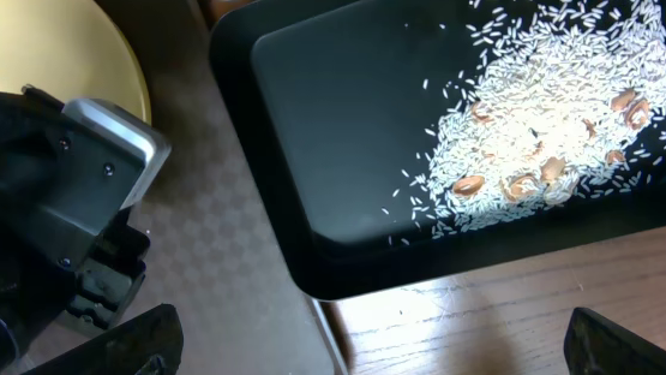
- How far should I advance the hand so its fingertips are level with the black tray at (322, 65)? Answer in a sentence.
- The along-axis distance from the fingertips to the black tray at (322, 65) works out to 196 mm.
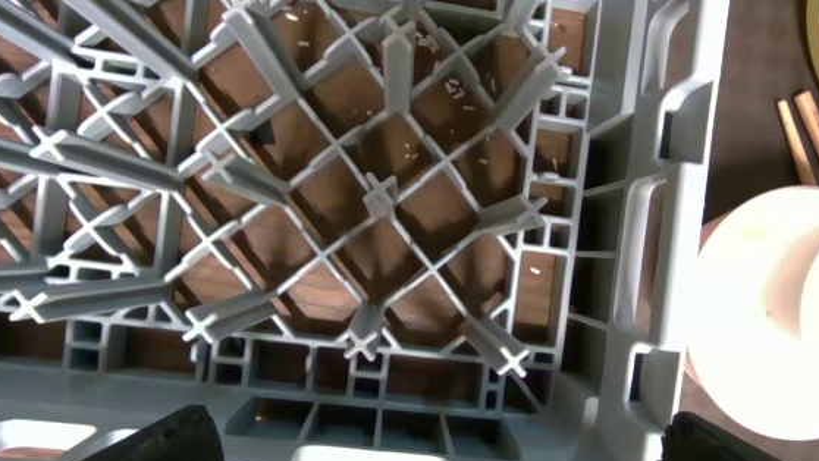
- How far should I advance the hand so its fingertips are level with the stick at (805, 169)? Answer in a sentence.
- The along-axis distance from the fingertips to the stick at (805, 169) works out to 191 mm.
